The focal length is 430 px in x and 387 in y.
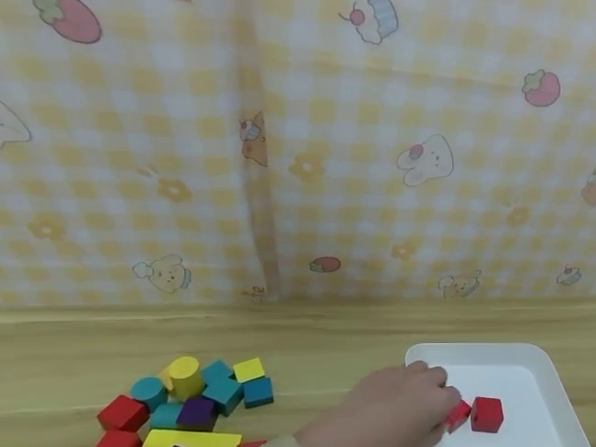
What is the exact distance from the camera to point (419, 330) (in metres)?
0.57

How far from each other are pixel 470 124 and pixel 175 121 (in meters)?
0.30

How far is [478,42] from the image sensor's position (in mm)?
393

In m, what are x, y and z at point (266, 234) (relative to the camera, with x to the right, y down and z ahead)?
(-0.035, 0.015, 0.549)

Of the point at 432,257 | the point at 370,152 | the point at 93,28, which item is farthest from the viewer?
the point at 432,257

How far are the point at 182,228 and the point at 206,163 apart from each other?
0.11 m

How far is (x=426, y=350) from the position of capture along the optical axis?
19.40 inches

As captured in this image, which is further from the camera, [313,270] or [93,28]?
[313,270]

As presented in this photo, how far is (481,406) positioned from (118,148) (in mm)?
486

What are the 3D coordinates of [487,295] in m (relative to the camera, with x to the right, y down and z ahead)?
(0.288, 0.123, 0.615)

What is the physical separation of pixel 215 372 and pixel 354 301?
21.1 cm

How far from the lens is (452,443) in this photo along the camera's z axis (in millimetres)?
434

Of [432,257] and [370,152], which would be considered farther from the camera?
[432,257]

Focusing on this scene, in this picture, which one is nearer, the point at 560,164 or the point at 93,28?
the point at 93,28

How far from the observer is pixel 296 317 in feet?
2.00

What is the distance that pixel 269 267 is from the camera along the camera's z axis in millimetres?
589

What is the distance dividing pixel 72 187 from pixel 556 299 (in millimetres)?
663

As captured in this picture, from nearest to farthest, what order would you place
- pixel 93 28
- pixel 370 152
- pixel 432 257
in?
1. pixel 93 28
2. pixel 370 152
3. pixel 432 257

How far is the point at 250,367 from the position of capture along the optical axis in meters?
0.53

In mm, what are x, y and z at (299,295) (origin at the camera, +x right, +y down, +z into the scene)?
(4, 114, 631)

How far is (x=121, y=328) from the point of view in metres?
0.62

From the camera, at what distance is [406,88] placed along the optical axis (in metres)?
0.41

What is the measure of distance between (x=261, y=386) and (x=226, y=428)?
0.06 metres
